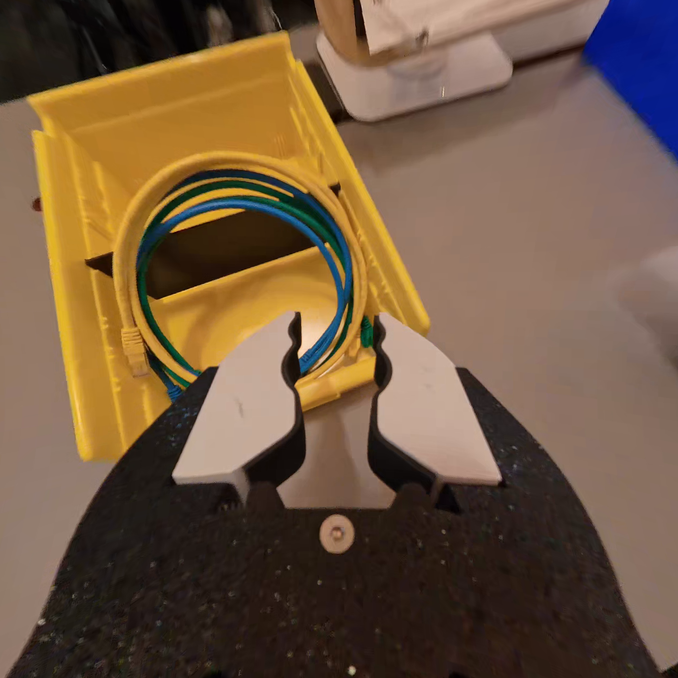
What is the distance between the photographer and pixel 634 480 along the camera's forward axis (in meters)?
0.244

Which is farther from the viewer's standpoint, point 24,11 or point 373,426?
point 24,11

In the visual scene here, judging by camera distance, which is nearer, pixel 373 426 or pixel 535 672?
pixel 535 672

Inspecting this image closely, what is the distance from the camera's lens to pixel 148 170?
0.291m

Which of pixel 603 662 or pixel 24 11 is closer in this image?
pixel 603 662

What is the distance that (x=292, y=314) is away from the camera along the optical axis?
4.81 inches

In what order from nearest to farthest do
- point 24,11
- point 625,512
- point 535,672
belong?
point 535,672 < point 625,512 < point 24,11

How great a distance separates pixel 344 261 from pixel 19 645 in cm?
38.4

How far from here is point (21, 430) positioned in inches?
9.99

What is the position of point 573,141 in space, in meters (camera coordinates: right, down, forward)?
(0.281, -0.237, 0.341)

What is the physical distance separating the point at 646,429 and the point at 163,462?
372mm

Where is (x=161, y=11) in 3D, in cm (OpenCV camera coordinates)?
(-30.1, -55.6, 48.3)

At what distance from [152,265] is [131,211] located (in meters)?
0.070

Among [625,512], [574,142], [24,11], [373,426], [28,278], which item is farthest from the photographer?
[24,11]

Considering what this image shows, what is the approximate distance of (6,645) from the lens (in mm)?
214

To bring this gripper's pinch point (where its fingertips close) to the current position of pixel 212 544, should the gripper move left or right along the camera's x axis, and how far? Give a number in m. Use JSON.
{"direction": "left", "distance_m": 0.021}

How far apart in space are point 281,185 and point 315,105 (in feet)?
0.254

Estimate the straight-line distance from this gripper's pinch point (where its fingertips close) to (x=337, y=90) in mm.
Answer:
372

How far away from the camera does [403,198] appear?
12.59 inches

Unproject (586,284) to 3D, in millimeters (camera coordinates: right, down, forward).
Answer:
(254, -56, 292)

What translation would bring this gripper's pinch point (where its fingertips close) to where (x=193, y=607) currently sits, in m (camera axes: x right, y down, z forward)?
(-0.021, 0.049, -0.102)

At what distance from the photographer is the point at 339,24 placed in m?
0.226

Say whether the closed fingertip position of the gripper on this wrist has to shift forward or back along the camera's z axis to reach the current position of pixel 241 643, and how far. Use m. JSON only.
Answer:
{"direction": "back", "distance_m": 0.105}

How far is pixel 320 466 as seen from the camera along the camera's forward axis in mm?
247

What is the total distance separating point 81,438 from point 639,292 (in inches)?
18.80

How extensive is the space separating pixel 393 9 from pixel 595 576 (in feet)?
1.121

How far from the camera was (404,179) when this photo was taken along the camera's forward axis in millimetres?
327
